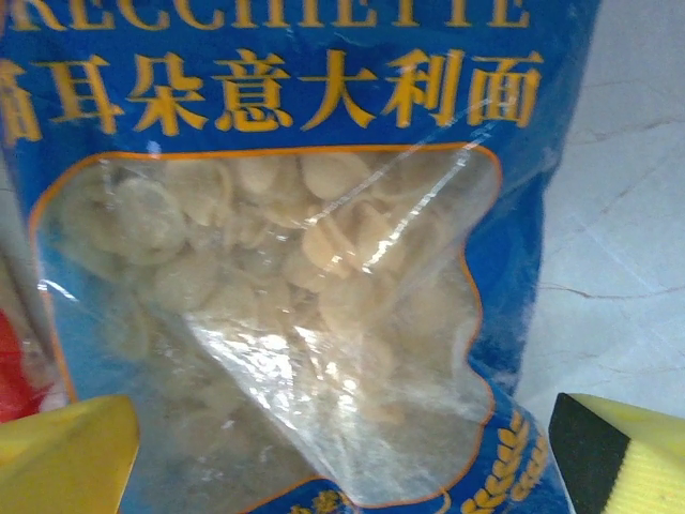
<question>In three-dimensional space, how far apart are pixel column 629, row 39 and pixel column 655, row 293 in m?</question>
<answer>Best guess: 0.100 m.</answer>
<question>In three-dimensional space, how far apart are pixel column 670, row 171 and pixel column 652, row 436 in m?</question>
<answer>Best guess: 0.133 m.</answer>
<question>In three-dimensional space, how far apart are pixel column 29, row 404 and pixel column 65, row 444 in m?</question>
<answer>Best guess: 0.097 m.</answer>
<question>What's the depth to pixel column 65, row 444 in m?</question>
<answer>0.071 m or so.</answer>
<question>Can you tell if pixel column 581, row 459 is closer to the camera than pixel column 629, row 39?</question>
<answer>yes</answer>
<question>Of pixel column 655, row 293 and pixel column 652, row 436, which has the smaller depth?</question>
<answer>Pixel column 652, row 436 is in front.</answer>
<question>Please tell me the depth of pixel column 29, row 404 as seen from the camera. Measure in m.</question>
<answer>Around 0.144 m.</answer>
